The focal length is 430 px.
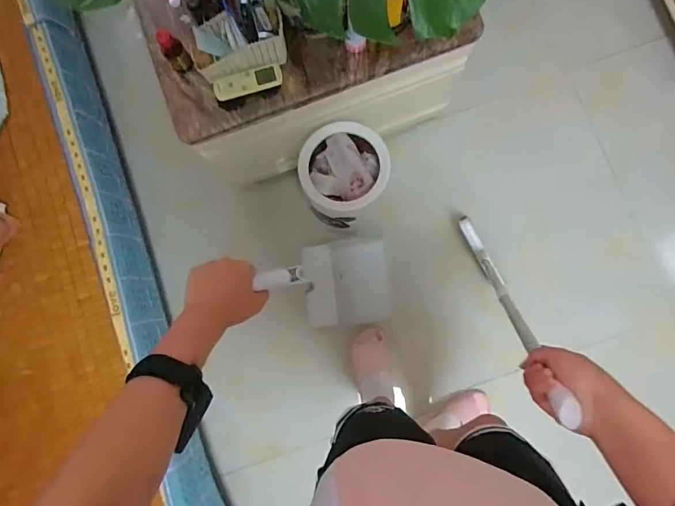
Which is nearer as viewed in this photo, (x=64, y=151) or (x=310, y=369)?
(x=64, y=151)

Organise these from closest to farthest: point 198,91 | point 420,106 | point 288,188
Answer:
point 198,91, point 420,106, point 288,188

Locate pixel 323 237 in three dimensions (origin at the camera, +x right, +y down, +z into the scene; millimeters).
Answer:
(-57, -63, 1696)

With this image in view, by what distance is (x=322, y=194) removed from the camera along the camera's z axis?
1.03 metres

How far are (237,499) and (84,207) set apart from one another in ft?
2.96

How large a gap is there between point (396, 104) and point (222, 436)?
1.08 meters

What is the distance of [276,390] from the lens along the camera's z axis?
128.3 cm

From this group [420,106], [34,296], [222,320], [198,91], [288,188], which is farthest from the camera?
[288,188]

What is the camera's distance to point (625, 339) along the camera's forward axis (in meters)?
1.45

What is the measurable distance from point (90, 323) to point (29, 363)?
17.9 centimetres

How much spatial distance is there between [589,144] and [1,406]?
1913 mm

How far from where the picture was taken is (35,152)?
3.707 feet

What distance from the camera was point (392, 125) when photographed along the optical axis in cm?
125.6

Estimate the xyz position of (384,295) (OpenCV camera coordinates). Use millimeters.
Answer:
(135, 124, 1242)

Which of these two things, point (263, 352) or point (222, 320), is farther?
point (263, 352)

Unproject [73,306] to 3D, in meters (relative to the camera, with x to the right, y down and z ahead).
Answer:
(-0.661, 0.134, 1.055)

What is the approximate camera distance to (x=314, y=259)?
3.940ft

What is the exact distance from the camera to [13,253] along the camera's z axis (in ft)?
3.47

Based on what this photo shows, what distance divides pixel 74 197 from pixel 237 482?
35.36 inches

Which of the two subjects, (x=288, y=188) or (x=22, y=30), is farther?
(x=288, y=188)

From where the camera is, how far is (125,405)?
0.34 metres

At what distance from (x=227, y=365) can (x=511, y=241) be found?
1.22 metres

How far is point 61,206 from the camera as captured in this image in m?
1.07
